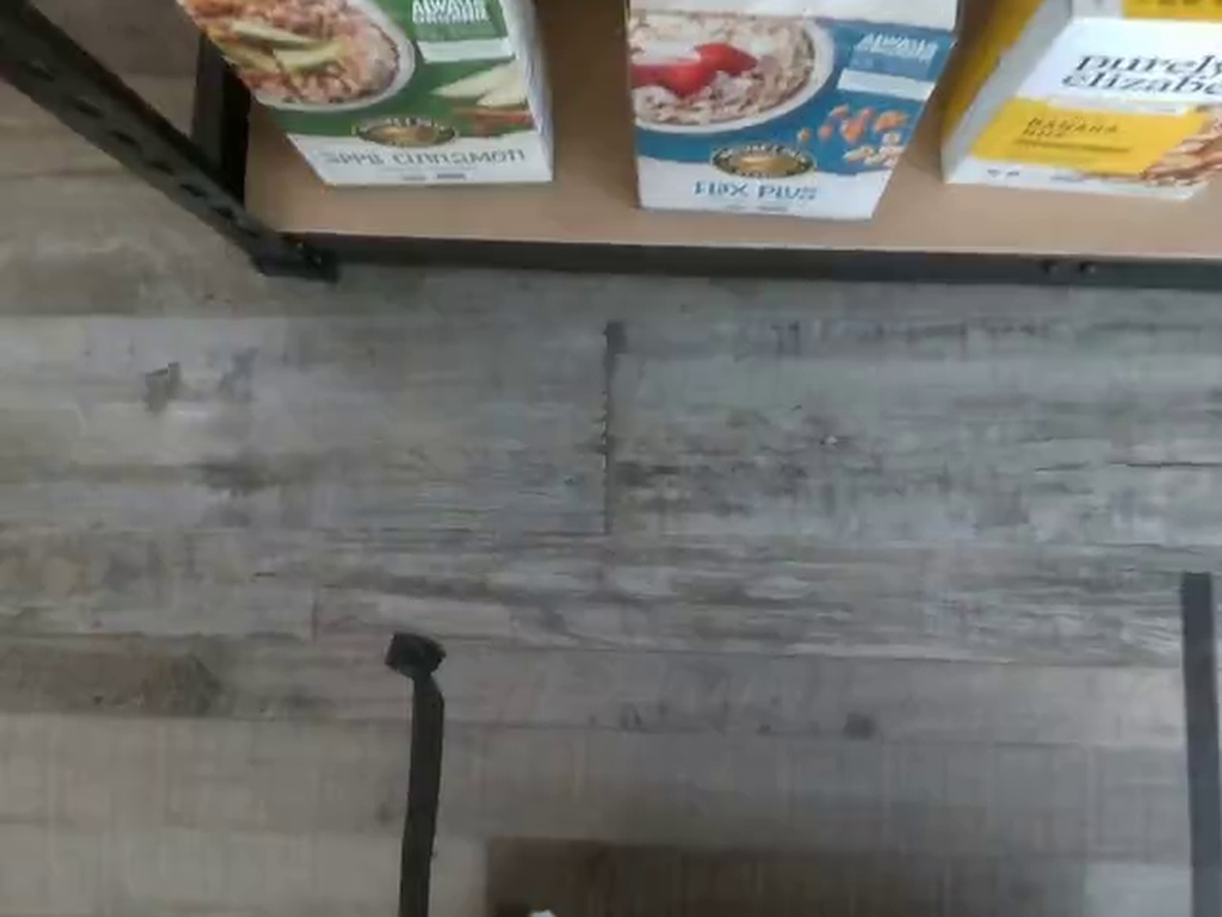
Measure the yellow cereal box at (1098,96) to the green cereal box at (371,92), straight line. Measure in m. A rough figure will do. 0.32
